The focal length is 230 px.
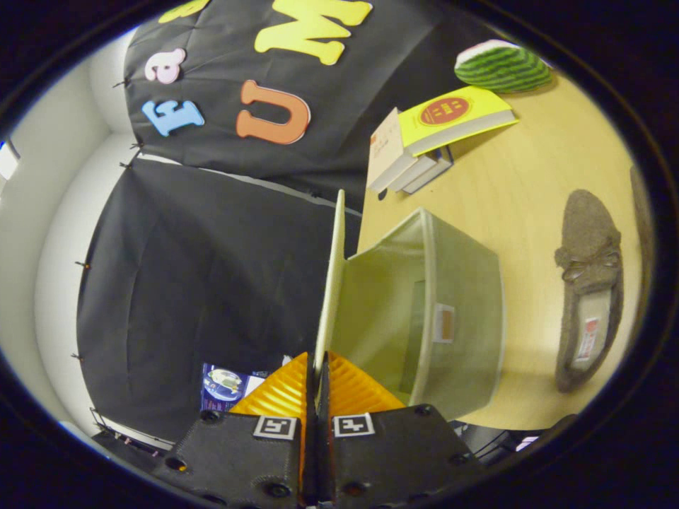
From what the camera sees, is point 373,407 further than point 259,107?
No

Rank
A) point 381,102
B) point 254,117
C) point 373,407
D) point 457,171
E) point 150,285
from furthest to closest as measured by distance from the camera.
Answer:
point 150,285 > point 254,117 > point 381,102 > point 457,171 > point 373,407

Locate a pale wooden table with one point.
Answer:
(526, 191)

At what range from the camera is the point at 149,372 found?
70.7 centimetres

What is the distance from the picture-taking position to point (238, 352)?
1003 millimetres

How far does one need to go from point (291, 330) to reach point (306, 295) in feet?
0.756

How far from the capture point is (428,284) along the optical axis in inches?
7.94

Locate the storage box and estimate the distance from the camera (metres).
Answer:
(455, 318), 0.202 metres

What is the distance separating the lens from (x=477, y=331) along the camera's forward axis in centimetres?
21.3

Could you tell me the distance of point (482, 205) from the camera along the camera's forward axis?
356mm

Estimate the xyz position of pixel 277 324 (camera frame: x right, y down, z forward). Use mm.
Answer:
(-313, 419, 1096)

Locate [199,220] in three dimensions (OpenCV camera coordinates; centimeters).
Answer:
(-67.7, -19.4, 95.4)

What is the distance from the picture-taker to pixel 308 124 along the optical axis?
27.69 inches

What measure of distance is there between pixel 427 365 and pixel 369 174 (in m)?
0.562

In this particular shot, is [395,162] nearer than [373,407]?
No

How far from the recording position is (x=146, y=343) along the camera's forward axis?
0.751m

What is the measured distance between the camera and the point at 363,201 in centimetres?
111.5

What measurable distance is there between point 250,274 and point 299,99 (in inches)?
35.86

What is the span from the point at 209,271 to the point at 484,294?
1.088 meters
